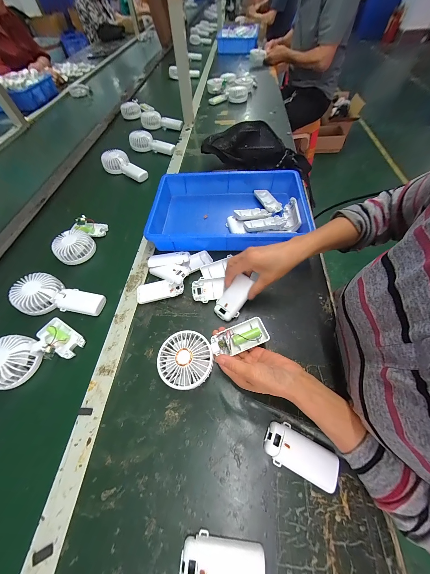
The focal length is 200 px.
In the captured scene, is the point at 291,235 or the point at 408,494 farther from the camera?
the point at 291,235

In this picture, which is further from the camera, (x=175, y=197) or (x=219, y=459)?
(x=175, y=197)

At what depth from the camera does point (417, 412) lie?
17.6 cm

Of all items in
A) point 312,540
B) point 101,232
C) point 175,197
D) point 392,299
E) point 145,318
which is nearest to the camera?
point 392,299

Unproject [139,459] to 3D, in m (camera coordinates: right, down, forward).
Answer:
(-0.107, 0.245, 0.285)

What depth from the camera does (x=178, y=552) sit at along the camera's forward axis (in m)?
0.24

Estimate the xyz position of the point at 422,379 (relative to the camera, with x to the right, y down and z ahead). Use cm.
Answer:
(18.1, 8.0, 17.5)

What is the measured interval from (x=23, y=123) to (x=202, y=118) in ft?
3.06

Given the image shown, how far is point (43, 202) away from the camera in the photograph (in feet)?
2.13

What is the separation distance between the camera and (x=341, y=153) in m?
2.19

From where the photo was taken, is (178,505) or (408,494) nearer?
(408,494)

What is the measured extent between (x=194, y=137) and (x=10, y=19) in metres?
2.12

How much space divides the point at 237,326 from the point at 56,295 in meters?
0.39

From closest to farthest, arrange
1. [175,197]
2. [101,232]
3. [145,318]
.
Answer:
[145,318], [101,232], [175,197]

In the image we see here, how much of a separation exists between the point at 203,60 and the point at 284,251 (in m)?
2.57

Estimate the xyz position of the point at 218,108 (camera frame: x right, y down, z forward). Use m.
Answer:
(0.018, -0.908, 1.022)

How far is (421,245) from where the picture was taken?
0.20 meters

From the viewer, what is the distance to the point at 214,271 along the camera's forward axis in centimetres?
44.6

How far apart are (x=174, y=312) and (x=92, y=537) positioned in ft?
1.02

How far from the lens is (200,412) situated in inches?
12.30

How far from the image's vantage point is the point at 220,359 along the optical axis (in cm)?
29.3

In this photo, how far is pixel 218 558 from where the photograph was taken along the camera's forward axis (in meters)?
0.23

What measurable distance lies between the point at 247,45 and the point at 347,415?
240.1cm
